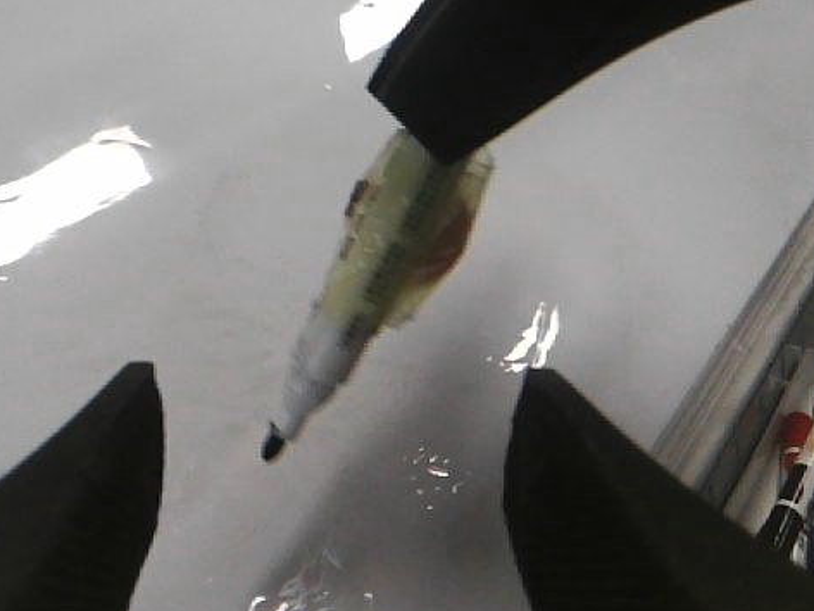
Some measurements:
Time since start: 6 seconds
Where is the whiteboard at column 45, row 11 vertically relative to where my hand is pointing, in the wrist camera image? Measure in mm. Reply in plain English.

In the wrist camera image, the vertical offset of the whiteboard at column 45, row 11 from the gripper's pointing line is 24 mm up.

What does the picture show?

A marker with a black tip is held above a shiny whitish-grey surface, with dark gripper fingers at the edges and more pens at the right.

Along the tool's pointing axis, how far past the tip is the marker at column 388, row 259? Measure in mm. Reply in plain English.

Depth-wise, along the approach, the marker at column 388, row 259 lies in front of the fingers by 70 mm.

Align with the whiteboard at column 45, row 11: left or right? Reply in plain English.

To center on the whiteboard at column 45, row 11, the arm must translate left.

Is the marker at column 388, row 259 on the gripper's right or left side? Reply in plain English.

The side of the gripper that the marker at column 388, row 259 is on is the right.

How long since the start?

It has been 6 seconds since the start.

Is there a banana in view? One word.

No

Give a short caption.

Marker held over a glossy surface

